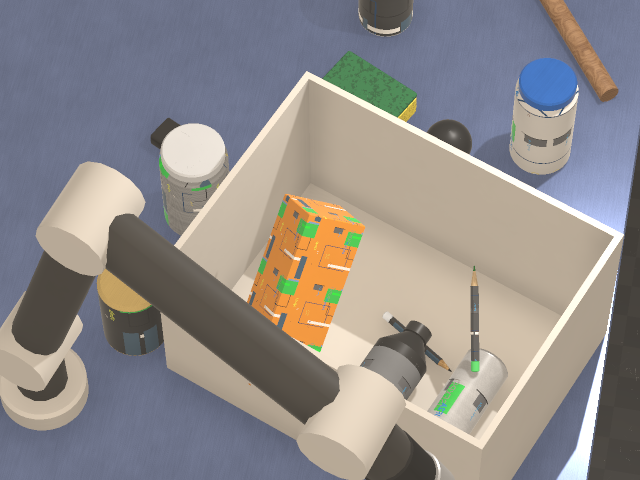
Input: Between point x=293, y=401 and the pencil near x=474, y=323, which is further from where the shot was taken?
Output: pencil near x=474, y=323
Input: the jar near x=543, y=116 further than 20 ft from cam
Output: no
Input: How much is the distance from point x=240, y=205 to the pencil near x=474, y=323? (Unit: feet) Number only.
Output: 0.9
Input: So how far away from us is the box near x=306, y=267 in this picture? (Unit: feet) Number only.
Output: 9.4
Input: How far is point x=502, y=14 from where the picture was taken? (Unit: feet) Number only.
Output: 10.6
Input: Could you check if point x=588, y=371 is closer to the camera than 5.2 ft?
Output: no
